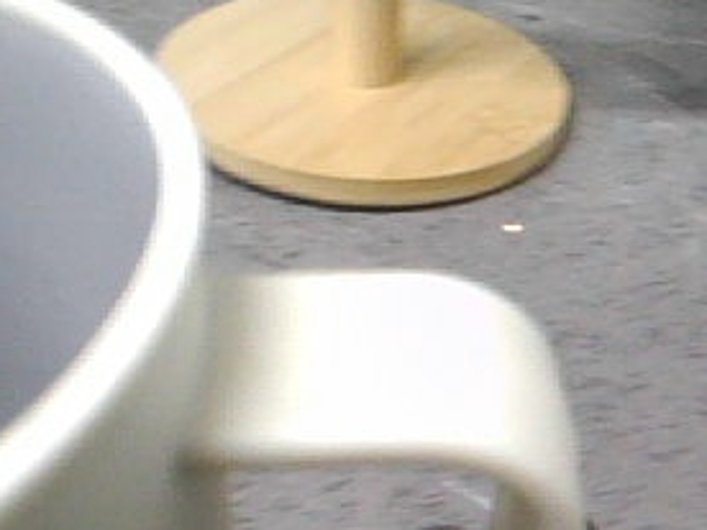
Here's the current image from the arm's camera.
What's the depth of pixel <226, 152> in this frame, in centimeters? 35.3 centimeters.
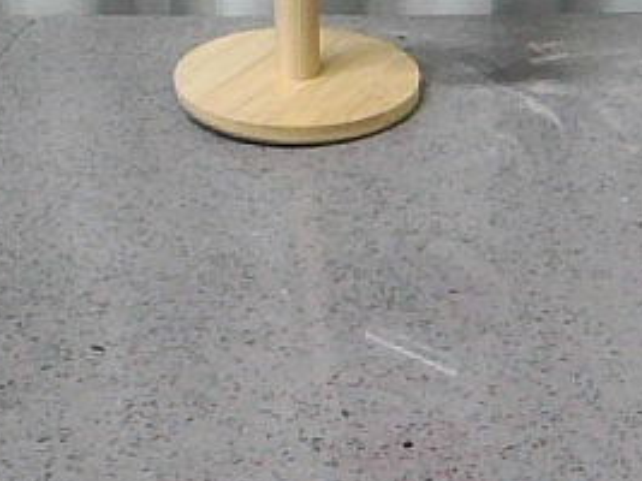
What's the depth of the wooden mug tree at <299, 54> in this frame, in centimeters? 60.6 centimeters.
